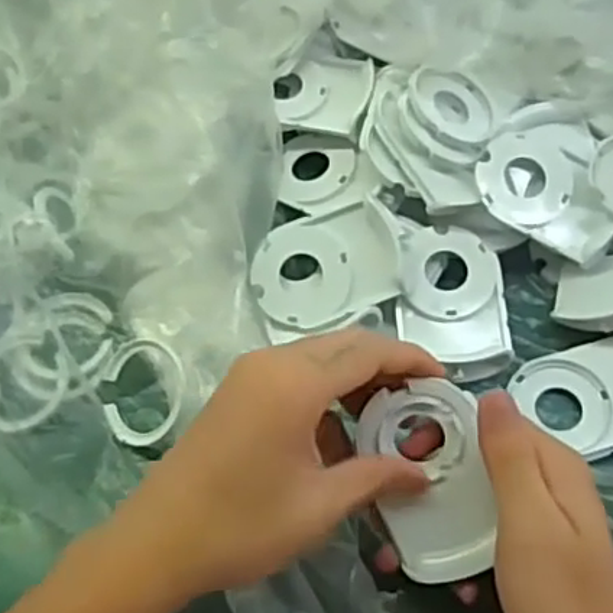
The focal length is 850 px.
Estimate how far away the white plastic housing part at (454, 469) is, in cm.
35.9
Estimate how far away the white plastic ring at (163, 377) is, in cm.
41.4
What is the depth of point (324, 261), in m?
0.431
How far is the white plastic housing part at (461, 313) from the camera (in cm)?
44.6
